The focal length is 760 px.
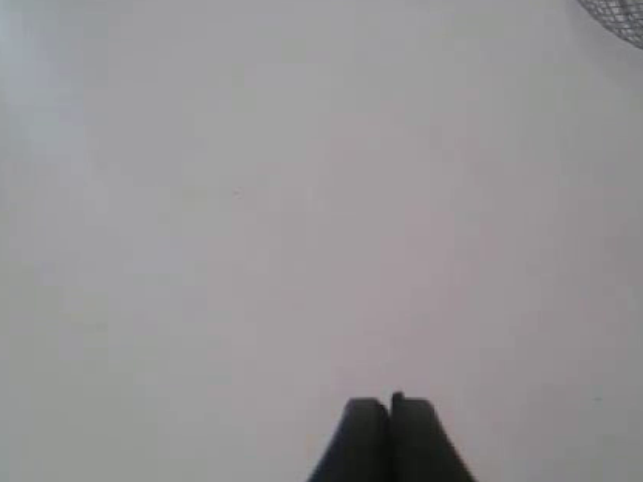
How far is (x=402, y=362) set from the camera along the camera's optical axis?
25.0cm

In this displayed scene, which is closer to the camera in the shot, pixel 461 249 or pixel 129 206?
pixel 461 249

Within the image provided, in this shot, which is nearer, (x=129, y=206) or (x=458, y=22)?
(x=129, y=206)

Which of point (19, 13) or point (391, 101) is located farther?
point (19, 13)

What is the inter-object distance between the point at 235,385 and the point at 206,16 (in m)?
0.248

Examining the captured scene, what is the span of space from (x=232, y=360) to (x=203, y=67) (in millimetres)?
186

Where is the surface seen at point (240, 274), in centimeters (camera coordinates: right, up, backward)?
(-3.0, -1.3, -28.9)

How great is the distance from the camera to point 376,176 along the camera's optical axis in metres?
0.316

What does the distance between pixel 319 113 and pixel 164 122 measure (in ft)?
0.240

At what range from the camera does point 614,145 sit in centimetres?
30.7

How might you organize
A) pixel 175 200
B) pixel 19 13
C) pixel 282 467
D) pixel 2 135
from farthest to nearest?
1. pixel 19 13
2. pixel 2 135
3. pixel 175 200
4. pixel 282 467

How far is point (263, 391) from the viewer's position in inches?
9.88

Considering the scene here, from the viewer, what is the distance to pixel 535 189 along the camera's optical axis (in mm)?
297

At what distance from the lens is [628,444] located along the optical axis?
21.7 cm

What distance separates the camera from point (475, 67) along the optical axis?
359mm

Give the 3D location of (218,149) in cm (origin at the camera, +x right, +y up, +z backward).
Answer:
(-4.6, 4.1, -34.4)

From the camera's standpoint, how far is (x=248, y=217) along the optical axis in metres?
0.310

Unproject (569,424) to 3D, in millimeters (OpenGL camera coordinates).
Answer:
(75, -55, -225)

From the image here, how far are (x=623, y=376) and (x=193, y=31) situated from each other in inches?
11.49

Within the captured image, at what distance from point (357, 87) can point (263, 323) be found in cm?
14.2

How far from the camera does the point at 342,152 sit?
0.330m

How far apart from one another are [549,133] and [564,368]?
12.0 centimetres

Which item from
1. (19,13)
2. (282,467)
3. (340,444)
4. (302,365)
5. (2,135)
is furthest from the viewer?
(19,13)
